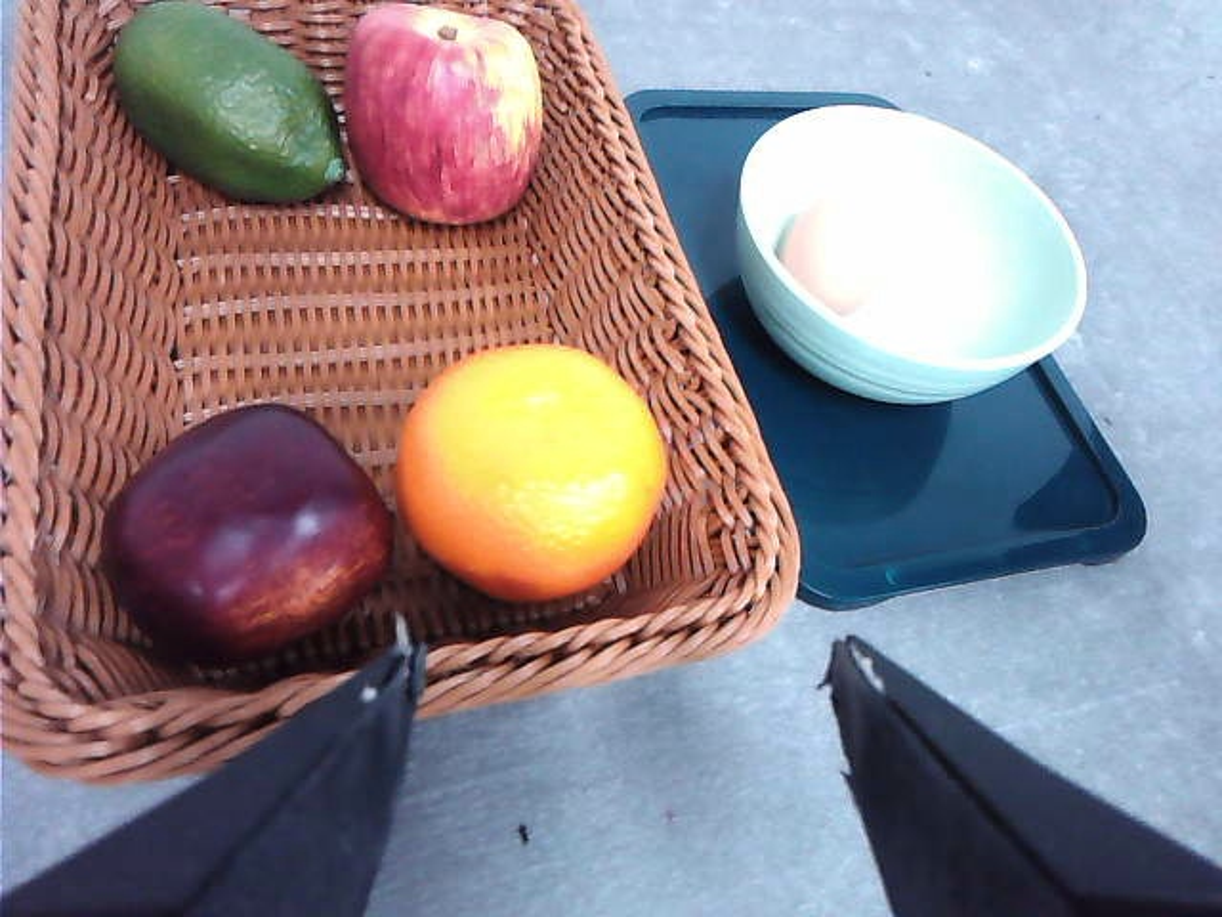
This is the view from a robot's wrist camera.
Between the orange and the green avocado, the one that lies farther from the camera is the green avocado.
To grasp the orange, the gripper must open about 7.3 centimetres.
